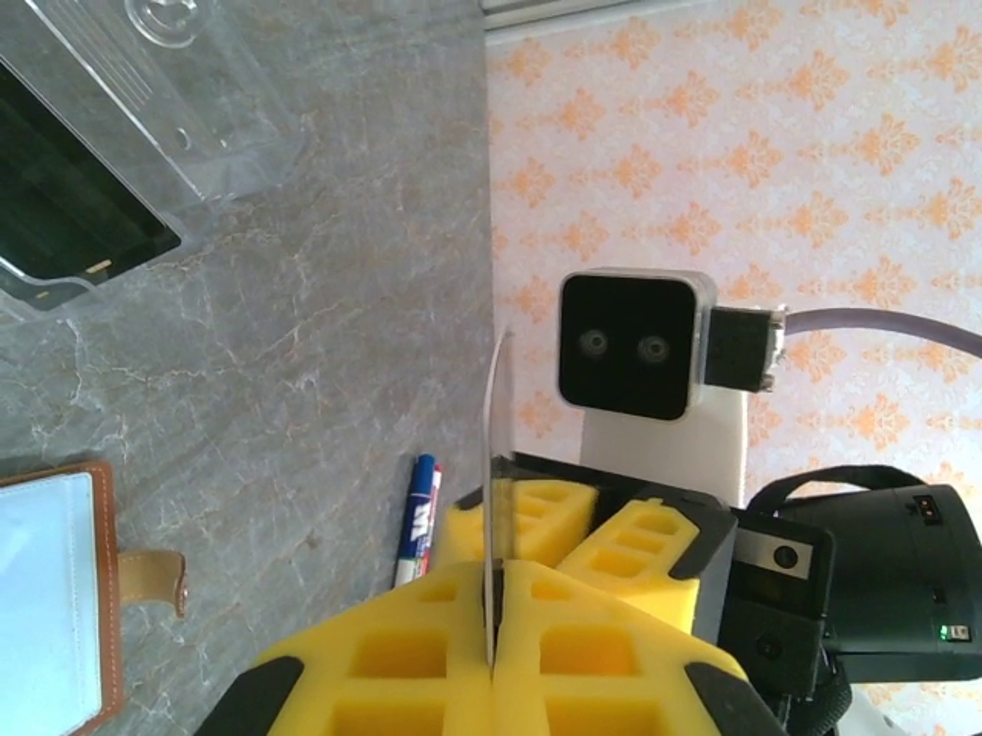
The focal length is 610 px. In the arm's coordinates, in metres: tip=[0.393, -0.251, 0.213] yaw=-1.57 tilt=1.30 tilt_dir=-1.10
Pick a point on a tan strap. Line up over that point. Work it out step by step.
Tan strap: at (151, 574)
Going straight down, the gripper lands: left of the picture
Gap right in the picture ≈ 0.107 m
Gap up in the picture ≈ -0.049 m
Picture right, in the arm's axes = (cos(yaw), sin(yaw)) = (cos(-1.57), sin(-1.57)) = (0.001, -1.000)
Picture up, in the arm's axes = (-sin(yaw), cos(yaw)) = (1.000, 0.001)
Move = gap right * picture right + gap up * picture up = 0.107 * (0.001, -1.000) + (-0.049) * (1.000, 0.001) = (-0.049, -0.107) m
New position = tip + move = (0.393, -0.251) + (-0.049, -0.107) = (0.344, -0.358) m
Distance to move = sqrt((-0.049)^2 + (-0.107)^2) = 0.118 m
Lined up before the move (within 0.02 m)? 0.118 >= 0.02, so no
